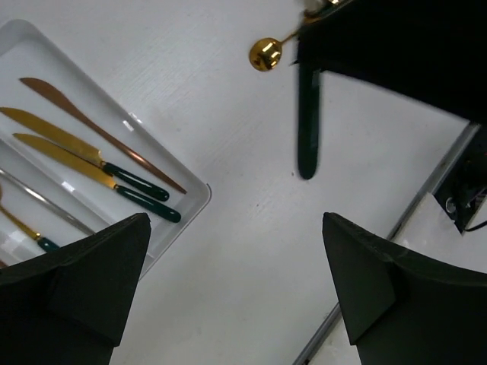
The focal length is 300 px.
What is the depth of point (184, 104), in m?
0.378
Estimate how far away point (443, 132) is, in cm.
54.8
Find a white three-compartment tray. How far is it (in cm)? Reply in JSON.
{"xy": [29, 55], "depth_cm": 31.3}
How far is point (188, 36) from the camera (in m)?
0.375
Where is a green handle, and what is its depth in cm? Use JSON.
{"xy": [148, 203], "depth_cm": 35.4}
